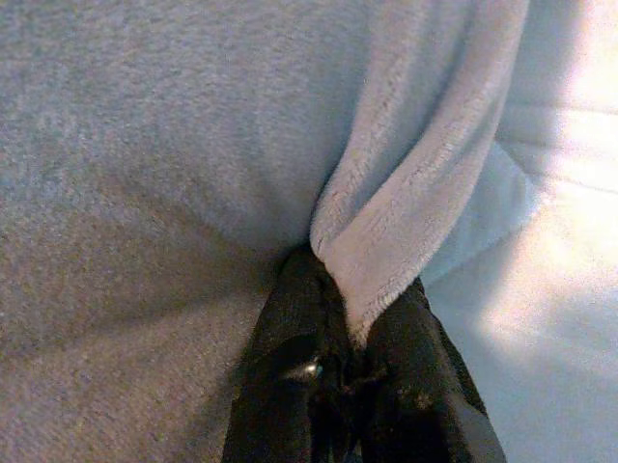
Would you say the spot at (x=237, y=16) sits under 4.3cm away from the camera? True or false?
False.
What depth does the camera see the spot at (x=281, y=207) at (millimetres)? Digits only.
76
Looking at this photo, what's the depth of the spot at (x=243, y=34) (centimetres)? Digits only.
5.8
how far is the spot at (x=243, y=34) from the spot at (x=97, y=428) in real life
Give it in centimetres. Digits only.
6.7
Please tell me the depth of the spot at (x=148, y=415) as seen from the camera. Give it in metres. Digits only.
0.068
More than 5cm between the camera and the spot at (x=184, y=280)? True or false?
True.
